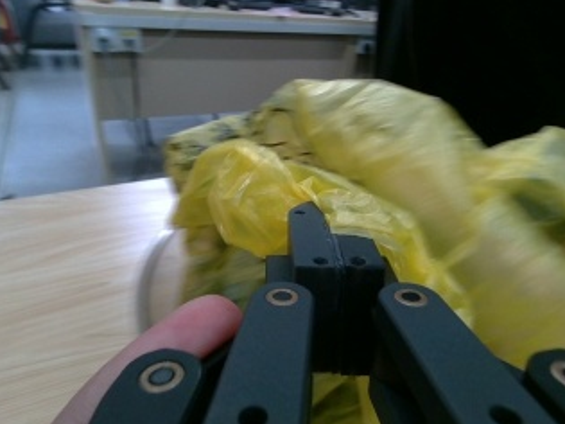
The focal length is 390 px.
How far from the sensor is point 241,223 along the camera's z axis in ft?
0.450

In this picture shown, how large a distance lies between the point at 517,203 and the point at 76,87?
3.211 meters

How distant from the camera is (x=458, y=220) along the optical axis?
13.6 centimetres

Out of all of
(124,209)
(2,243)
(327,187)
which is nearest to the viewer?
(327,187)

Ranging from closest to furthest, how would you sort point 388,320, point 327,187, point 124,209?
point 388,320, point 327,187, point 124,209

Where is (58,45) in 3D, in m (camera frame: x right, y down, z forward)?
(-1.719, -1.274, 2.988)

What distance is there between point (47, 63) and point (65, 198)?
11.181 feet

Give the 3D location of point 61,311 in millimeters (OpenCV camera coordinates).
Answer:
(-187, 85, 331)

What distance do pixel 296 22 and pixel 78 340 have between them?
1551 millimetres

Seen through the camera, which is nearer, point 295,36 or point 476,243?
point 476,243

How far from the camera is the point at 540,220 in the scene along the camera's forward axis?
12.0cm

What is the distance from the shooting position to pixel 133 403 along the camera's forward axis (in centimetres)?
5.2

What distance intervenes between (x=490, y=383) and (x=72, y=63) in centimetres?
389.7

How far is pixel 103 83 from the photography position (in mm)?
1467

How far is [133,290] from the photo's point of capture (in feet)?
1.180

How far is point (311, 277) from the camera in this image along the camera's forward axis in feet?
0.271

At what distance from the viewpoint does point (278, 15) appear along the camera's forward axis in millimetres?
1559

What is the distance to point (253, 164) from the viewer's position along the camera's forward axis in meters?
0.153

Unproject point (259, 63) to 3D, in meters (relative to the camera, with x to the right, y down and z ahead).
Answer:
(-0.098, -0.626, 1.647)

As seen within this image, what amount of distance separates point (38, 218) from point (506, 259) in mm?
472

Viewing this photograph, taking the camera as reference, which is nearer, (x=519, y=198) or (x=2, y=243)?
(x=519, y=198)

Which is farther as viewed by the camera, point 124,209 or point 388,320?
point 124,209

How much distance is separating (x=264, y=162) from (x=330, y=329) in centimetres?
8.5
